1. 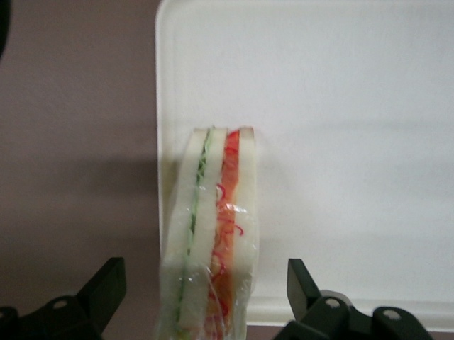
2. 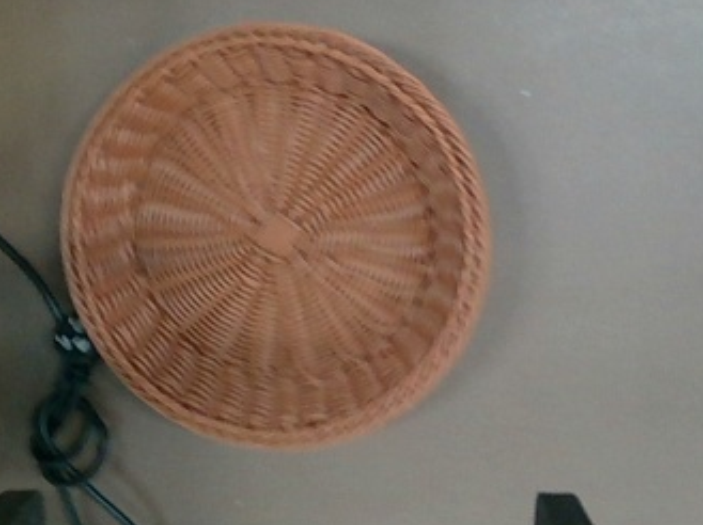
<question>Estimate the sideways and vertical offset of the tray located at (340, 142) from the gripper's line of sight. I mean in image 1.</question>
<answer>Move the gripper 101 millimeters to the right and 67 millimeters up.</answer>
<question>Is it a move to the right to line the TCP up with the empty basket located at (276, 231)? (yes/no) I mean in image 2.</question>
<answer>No.</answer>
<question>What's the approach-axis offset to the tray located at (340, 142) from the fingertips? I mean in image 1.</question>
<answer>Roughly 65 millimeters ahead of the tips.</answer>
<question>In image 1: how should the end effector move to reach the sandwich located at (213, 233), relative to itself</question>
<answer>Go 3 millimeters to the right, 19 millimeters up and 2 millimeters back.</answer>
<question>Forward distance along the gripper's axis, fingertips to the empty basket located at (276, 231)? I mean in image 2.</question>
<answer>442 millimeters forward.</answer>
